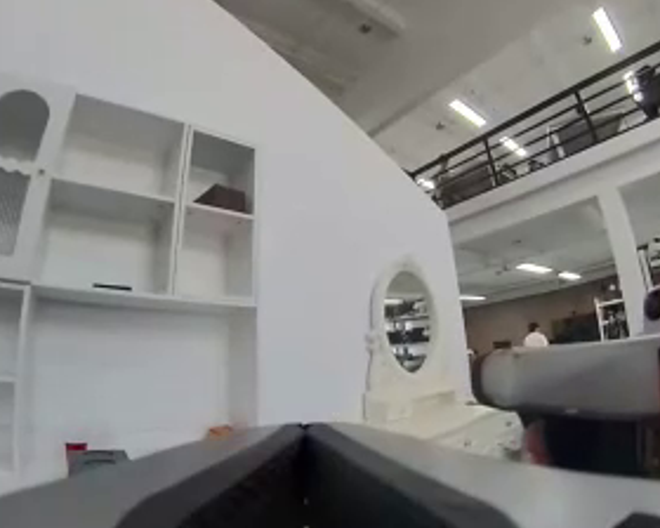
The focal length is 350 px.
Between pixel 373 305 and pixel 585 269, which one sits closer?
pixel 373 305

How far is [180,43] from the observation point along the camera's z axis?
1446 mm

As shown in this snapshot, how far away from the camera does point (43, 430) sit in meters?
0.815

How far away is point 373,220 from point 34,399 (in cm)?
176.8

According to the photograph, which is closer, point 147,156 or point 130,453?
point 130,453

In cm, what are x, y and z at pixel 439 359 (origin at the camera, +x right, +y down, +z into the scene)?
(64.8, 55.7, 205.0)

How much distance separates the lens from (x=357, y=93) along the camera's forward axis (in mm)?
5633

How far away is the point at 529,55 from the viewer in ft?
14.437

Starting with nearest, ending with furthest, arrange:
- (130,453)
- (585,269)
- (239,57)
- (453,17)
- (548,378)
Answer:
(548,378) < (130,453) < (239,57) < (453,17) < (585,269)

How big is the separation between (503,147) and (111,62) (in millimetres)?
4842

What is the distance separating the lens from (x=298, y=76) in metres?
1.918

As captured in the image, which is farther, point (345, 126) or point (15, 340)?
point (345, 126)

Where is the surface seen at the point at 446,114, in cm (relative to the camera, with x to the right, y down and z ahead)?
(190.9, -237.8, 543.3)

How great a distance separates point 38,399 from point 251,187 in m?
1.010

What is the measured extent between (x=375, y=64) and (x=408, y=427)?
551.1 cm

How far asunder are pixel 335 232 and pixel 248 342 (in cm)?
82.2

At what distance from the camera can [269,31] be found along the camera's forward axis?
442.9 cm

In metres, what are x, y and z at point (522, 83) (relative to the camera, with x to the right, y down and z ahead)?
(3.016, -2.730, 4.918)

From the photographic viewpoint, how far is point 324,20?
4.484 metres

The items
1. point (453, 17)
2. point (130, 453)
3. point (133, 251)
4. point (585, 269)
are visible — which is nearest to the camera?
point (130, 453)

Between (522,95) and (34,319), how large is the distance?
21.327ft

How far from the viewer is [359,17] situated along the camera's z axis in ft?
14.843

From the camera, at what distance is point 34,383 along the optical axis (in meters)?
0.832
